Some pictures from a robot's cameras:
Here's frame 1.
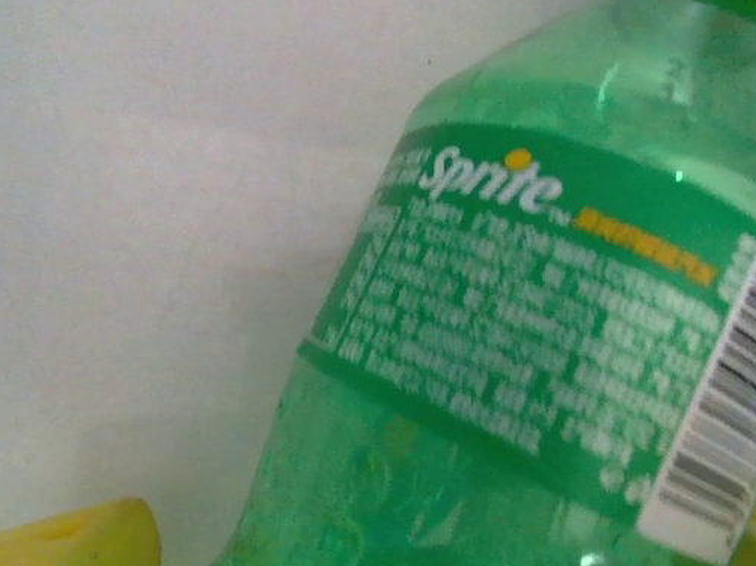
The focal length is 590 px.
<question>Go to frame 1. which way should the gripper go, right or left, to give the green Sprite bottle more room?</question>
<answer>left</answer>
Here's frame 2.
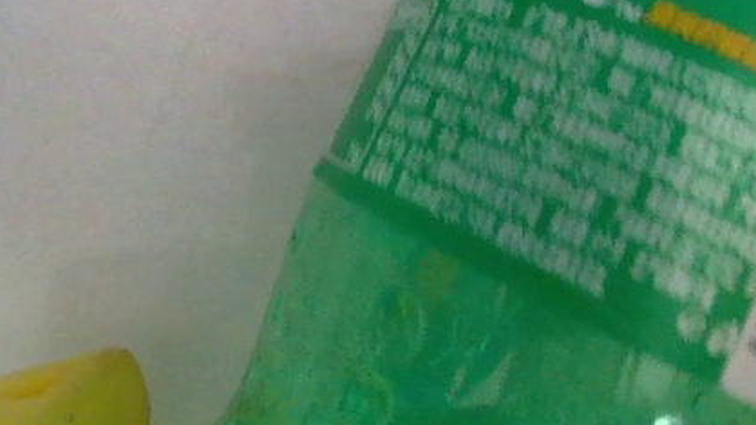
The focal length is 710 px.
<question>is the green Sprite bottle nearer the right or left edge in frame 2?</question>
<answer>right</answer>
